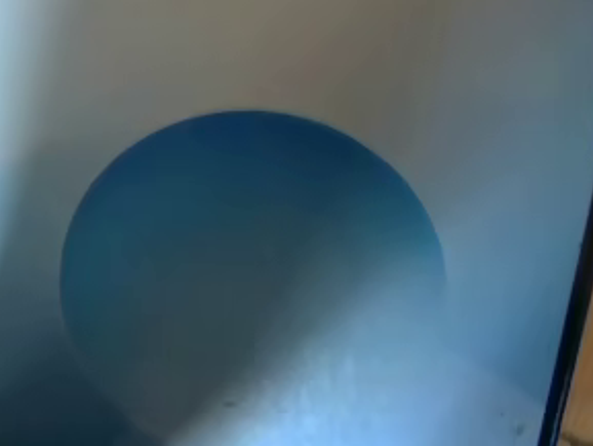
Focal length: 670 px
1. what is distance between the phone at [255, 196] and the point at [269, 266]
about 0.8 centimetres
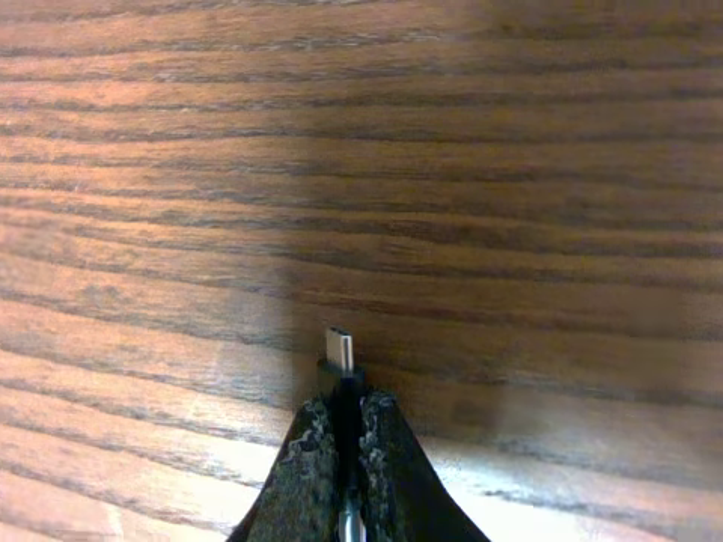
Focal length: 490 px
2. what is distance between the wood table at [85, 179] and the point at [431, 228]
about 7.5 centimetres
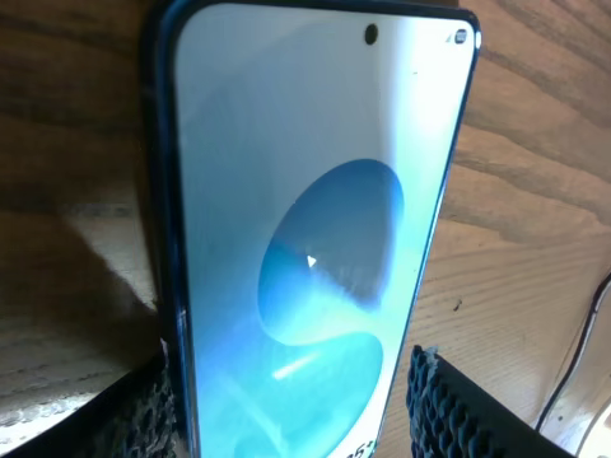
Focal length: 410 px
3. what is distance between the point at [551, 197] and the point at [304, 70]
about 13.8 centimetres
